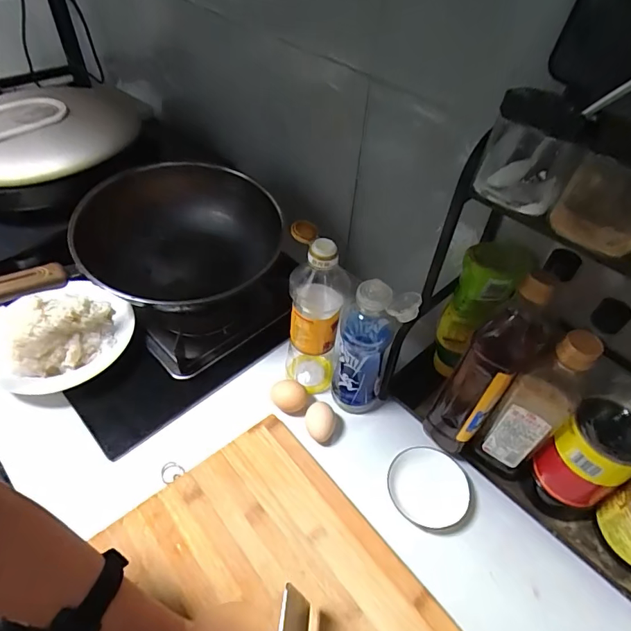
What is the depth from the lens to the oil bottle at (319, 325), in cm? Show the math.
Edge pixels: (322, 237), (317, 394)
Real size across the line of sight ≈ 20.7 cm
Size in pixels = √((322 - 317)² + (394 - 237)²) = 157 px
Focal length ≈ 440 px
Distance from the camera = focal length × real size / size in pixels = 440 × 20.7 / 157 = 58.0 cm
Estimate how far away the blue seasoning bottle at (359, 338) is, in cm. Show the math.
Edge pixels: (379, 279), (344, 410)
Real size across the line of sight ≈ 17.7 cm
Size in pixels = √((379 - 344)² + (410 - 279)²) = 136 px
Distance from the camera = focal length × real size / size in pixels = 440 × 17.7 / 136 = 57.3 cm
